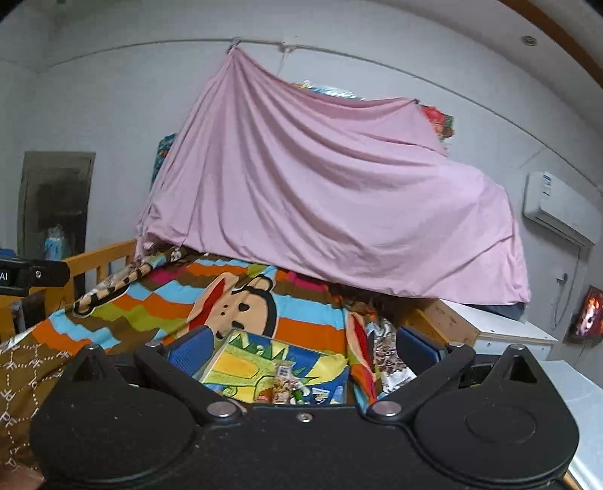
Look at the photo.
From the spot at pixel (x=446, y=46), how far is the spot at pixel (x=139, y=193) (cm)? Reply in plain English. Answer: roughly 189.6 centimetres
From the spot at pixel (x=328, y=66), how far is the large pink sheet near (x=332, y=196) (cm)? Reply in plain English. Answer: roughly 74.9 centimetres
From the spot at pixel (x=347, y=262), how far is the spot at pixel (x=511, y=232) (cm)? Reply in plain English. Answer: roughly 65.2 centimetres
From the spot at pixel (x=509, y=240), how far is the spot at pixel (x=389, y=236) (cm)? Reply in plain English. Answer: roughly 48.2 centimetres
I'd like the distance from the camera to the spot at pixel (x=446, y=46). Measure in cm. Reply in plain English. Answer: Estimated at 110.1 centimetres.
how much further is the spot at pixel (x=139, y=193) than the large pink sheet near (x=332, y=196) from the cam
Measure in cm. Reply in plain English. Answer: 29.2 centimetres farther.
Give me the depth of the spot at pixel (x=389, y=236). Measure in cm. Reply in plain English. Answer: Around 91.4 centimetres.
